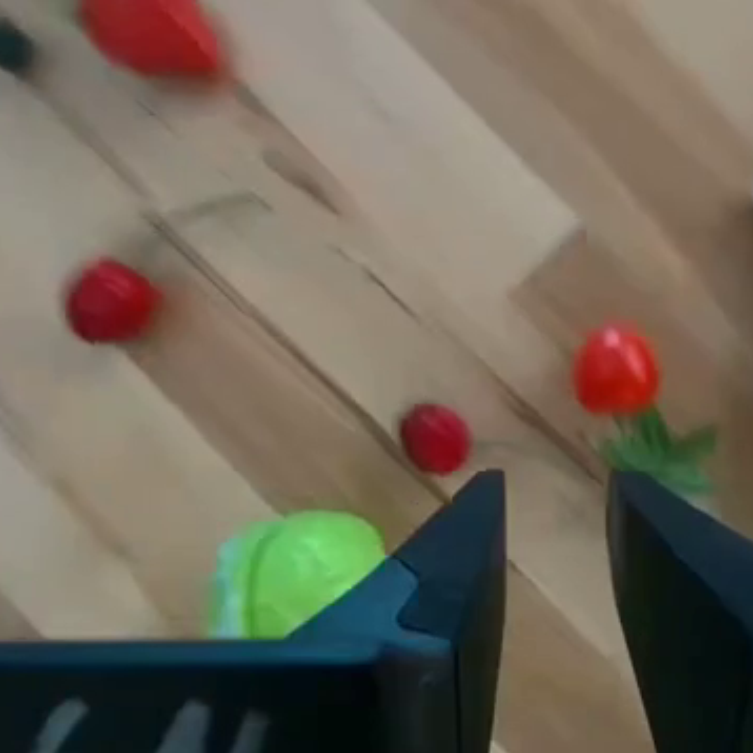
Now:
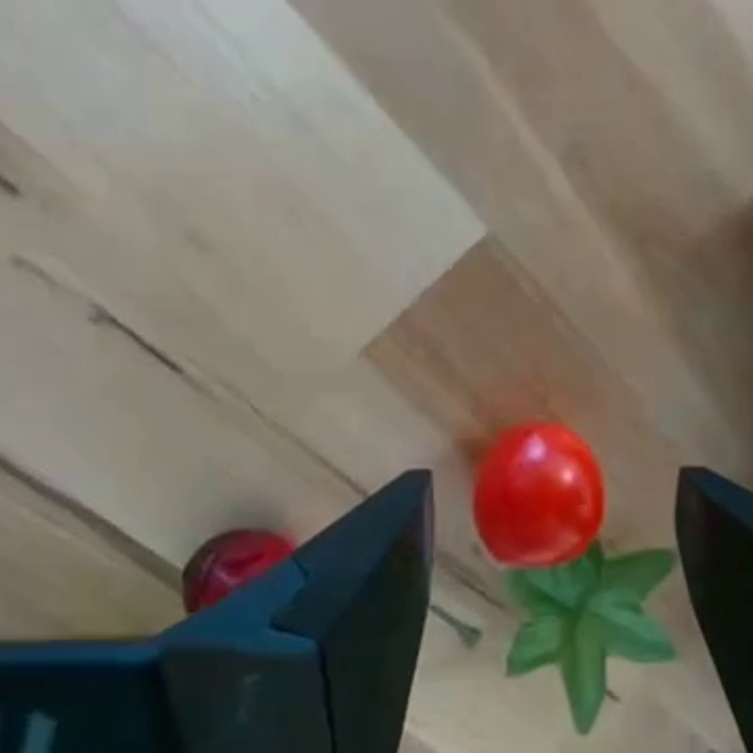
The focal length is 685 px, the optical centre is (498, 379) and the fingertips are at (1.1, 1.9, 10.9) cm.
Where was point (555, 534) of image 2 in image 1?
[626, 395]
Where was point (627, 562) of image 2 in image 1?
[685, 445]
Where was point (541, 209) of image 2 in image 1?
[611, 207]
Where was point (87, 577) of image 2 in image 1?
[337, 438]
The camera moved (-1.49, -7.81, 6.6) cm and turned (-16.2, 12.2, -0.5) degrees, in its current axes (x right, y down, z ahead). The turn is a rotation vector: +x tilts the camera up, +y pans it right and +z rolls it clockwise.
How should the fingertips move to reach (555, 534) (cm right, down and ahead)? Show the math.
Match in image 1: (626, 395)
Lens distortion: small
Corrected for the turn = (626, 395) rotated by (16.2, -12.2, 0.5) degrees = (480, 198)
Shift in y = 198 - 534 = -336 px
Pixels from centre = 198 - 379 = -181 px
Depth = (focal length × move down - pixels from centre × move ahead) / shift = (685 × (-7.81) - (-181) × 6.6) / (-336) = (-5349.85 - (-1194.6)) / (-336) = -4155.25 / (-336) = 12.4 cm
Right of the camera = (x - centre x) × depth / focal length = (555 - 498) × 12.4 / 685 = 1.0 cm
Down from the camera = (y - centre y) × depth / focal length = (534 - 379) × 12.4 / 685 = 2.8 cm
Offset = (right, down, depth) - fingertips = (1.0, 2.8, 12.4) - (1.1, 1.9, 10.9) = (-0.1, 0.9, 1.5) cm
Is that point where the fingertips would close? maybe
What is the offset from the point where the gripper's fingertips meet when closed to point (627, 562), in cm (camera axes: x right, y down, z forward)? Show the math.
Match in image 1: (685, 445)
Lens distortion: small
Corrected for the turn = (685, 445) rotated by (16.2, -12.2, 0.5) degrees = (535, 251)
Shift in y = 251 - 562 = -311 px
Pixels from centre = 251 - 379 = -128 px
Depth = (focal length × move down - pixels from centre × move ahead) / shift = (685 × (-7.81) - (-128) × 6.6) / (-311) = (-5349.85 - (-844.8)) / (-311) = -4505.05 / (-311) = 14.5 cm
Right of the camera = (x - centre x) × depth / focal length = (627 - 498) × 14.5 / 685 = 2.7 cm
Down from the camera = (y - centre y) × depth / focal length = (562 - 379) × 14.5 / 685 = 3.9 cm
Offset = (right, down, depth) - fingertips = (2.7, 3.9, 14.5) - (1.1, 1.9, 10.9) = (1.6, 2.0, 3.6) cm
Is that point where the fingertips would close? no
